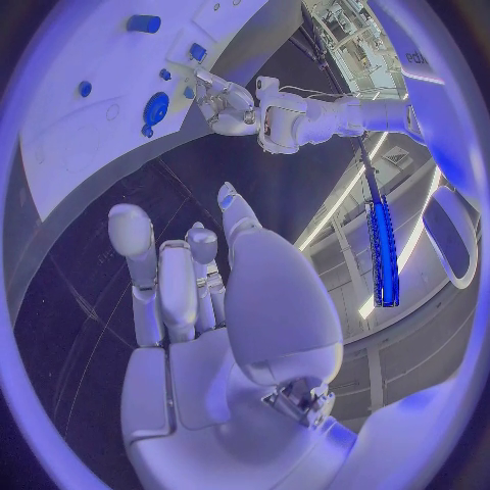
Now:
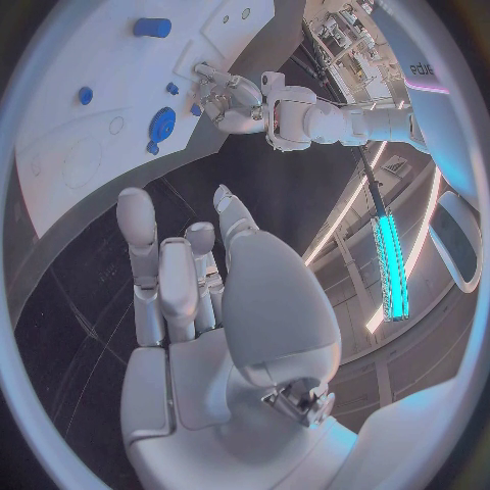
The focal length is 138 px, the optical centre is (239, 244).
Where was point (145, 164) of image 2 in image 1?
[140, 147]
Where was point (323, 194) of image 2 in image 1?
[320, 178]
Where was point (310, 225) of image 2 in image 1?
[306, 208]
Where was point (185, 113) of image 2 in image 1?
[178, 97]
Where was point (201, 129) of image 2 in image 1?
[194, 111]
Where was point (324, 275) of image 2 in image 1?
[319, 259]
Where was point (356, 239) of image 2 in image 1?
[353, 226]
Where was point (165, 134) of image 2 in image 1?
[159, 117]
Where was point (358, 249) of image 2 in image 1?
[355, 236]
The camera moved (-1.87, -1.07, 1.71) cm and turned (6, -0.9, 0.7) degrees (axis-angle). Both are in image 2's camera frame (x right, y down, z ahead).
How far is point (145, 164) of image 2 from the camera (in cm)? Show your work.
Same point in image 1: (140, 147)
Lens distortion: too large to triangulate
Depth ~ 25.4 cm
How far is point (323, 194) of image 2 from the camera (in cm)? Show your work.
Same point in image 1: (320, 178)
Lens distortion: too large to triangulate
Depth ~ 115.1 cm
